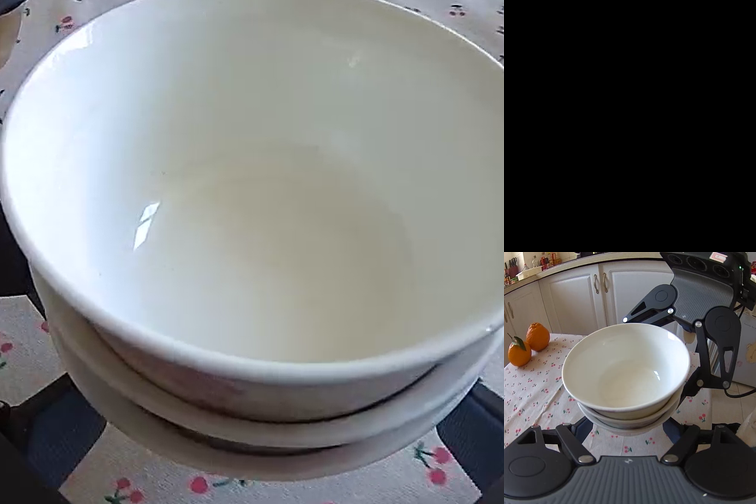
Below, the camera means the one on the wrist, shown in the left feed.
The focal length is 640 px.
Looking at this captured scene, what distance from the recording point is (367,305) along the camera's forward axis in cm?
12.7

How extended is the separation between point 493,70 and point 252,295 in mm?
69

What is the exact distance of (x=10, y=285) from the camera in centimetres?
14.5

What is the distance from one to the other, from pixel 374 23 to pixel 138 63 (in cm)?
5.4

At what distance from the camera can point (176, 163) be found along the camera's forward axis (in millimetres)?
141

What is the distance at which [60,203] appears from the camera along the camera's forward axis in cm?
11.2

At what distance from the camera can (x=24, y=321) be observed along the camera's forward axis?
0.238 m

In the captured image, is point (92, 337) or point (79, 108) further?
point (79, 108)

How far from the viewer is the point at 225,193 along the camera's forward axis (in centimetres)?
14.3

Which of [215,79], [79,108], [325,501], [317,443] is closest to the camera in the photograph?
[317,443]

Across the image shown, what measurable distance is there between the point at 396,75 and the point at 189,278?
65 millimetres

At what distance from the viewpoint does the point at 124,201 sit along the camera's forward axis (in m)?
0.132

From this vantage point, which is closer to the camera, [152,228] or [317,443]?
[317,443]

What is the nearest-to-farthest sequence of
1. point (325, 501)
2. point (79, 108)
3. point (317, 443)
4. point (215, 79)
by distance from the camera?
point (317, 443)
point (79, 108)
point (215, 79)
point (325, 501)

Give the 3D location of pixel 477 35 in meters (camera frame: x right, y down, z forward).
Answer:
(0.140, -0.134, 0.363)

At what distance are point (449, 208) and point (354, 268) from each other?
0.024m

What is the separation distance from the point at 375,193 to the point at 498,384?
0.130 meters

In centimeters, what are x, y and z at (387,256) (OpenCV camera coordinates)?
(2.9, 0.1, 13.4)

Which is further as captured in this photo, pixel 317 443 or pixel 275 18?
pixel 275 18

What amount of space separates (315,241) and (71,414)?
0.207 feet

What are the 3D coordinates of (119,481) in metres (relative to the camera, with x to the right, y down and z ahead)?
(-0.045, 0.079, 0.205)

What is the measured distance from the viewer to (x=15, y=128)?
0.332 ft

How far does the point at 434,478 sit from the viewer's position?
0.690ft
